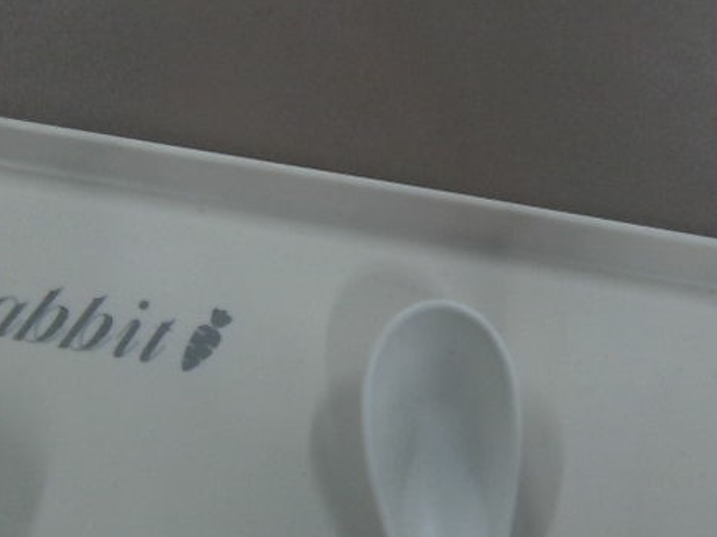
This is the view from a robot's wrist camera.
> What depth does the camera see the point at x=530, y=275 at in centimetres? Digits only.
18.9
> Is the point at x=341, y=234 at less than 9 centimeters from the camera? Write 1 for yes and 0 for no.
0
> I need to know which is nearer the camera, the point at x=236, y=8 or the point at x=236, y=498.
point at x=236, y=498
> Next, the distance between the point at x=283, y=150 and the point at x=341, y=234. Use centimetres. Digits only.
3.0
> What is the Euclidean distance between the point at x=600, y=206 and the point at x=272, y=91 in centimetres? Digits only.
9.7
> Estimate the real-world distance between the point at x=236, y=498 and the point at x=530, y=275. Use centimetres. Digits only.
9.2
